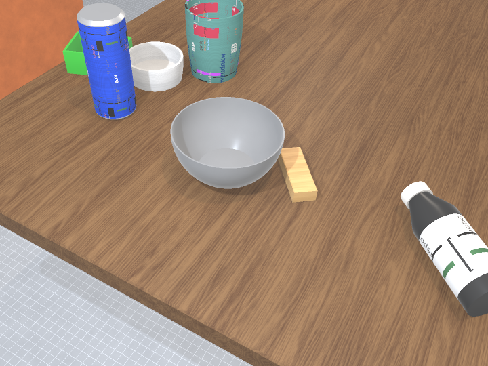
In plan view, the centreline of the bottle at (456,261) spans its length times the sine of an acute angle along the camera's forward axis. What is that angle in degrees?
74

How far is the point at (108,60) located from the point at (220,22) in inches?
6

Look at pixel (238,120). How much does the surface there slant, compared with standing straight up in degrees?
24

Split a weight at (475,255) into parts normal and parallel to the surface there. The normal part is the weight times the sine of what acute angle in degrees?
78

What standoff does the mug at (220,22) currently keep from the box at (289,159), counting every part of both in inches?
7

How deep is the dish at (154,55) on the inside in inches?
1

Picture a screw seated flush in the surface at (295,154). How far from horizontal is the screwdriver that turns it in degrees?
90

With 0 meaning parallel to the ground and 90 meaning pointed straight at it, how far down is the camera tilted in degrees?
44

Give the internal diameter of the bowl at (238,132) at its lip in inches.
5

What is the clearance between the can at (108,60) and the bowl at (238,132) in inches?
4

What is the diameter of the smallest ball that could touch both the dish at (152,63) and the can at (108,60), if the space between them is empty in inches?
1

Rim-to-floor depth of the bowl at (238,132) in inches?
2

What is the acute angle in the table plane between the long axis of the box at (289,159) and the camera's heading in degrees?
13

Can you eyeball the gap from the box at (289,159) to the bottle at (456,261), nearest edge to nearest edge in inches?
3

